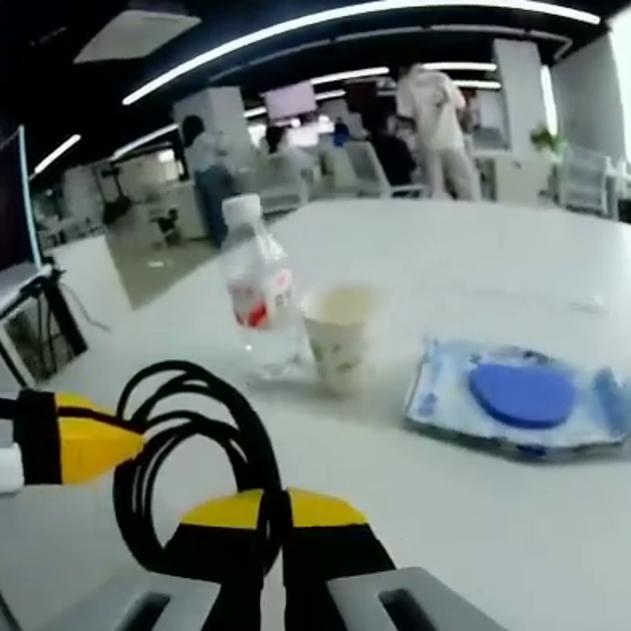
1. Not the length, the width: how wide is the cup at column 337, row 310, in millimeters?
about 49 millimeters
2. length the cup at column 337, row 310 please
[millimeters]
about 98 millimeters
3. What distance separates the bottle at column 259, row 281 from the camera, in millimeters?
about 283 millimeters
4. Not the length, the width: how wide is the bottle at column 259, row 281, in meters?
about 0.055 meters
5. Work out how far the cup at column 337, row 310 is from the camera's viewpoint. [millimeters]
about 275 millimeters
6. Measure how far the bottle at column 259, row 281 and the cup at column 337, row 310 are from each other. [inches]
about 2.7 inches
